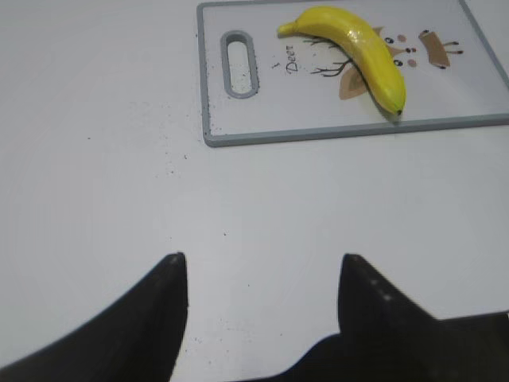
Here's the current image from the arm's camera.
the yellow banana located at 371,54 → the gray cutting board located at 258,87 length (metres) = 0.131
